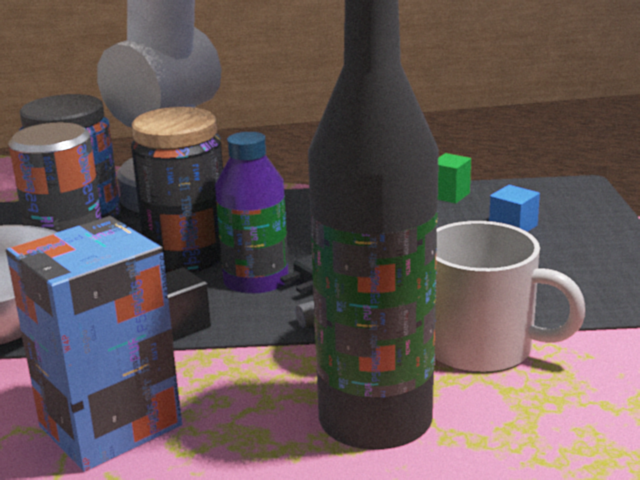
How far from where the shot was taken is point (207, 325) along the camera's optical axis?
741 millimetres

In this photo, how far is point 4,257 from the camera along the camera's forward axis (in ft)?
2.62

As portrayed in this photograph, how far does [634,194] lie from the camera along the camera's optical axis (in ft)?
10.07

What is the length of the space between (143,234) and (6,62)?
2.97 m

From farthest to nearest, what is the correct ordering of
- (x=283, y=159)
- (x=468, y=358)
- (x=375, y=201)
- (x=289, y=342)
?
1. (x=283, y=159)
2. (x=289, y=342)
3. (x=468, y=358)
4. (x=375, y=201)

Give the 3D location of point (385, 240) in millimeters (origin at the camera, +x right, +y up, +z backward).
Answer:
(37, 0, -543)

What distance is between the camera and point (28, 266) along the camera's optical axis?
1.839 feet

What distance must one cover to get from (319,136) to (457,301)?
0.18 meters

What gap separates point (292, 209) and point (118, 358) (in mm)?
388

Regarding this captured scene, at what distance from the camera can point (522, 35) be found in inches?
150.92

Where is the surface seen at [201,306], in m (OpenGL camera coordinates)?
(-0.090, -0.051, -0.731)

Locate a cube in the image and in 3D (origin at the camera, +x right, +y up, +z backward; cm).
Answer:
(515, 207), at (17.6, 2.9, -86.4)

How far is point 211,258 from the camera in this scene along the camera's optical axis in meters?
0.83

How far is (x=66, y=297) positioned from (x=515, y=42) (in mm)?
3519

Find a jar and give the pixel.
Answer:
(179, 184)

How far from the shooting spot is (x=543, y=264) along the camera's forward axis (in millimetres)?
821

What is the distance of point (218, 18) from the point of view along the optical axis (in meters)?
3.61

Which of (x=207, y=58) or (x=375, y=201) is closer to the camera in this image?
(x=375, y=201)

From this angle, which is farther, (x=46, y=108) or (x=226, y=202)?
(x=46, y=108)
